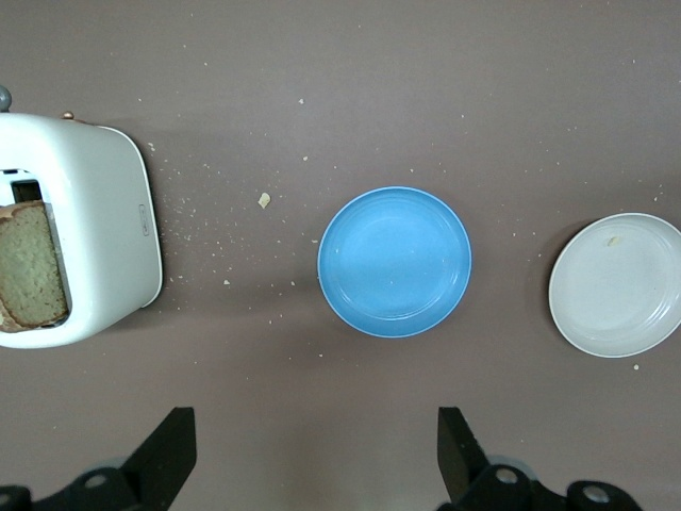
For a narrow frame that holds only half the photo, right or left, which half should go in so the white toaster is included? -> left
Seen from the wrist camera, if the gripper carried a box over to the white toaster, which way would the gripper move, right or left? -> left
